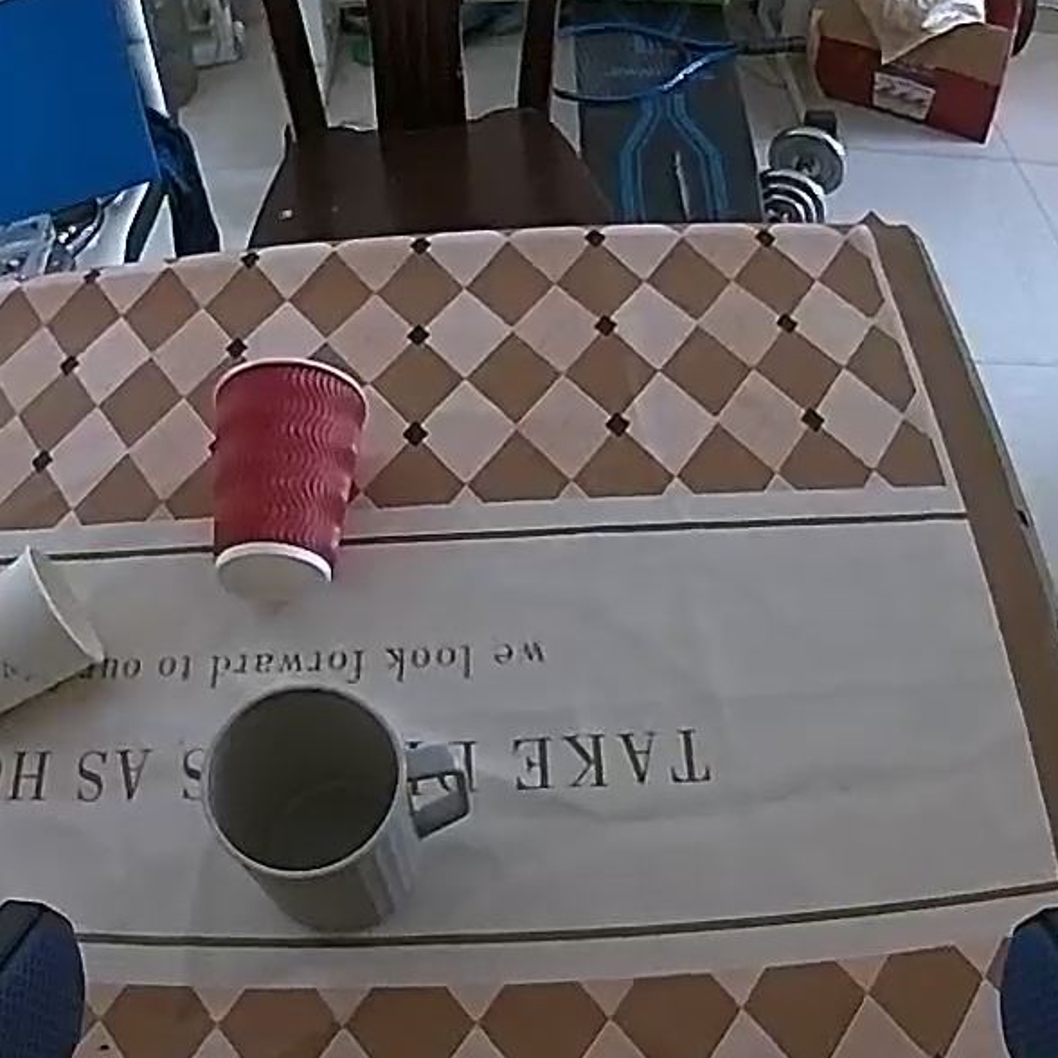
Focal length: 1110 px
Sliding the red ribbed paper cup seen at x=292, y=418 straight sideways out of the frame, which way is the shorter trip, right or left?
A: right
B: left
B
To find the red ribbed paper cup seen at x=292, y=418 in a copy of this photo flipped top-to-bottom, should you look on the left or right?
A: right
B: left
B
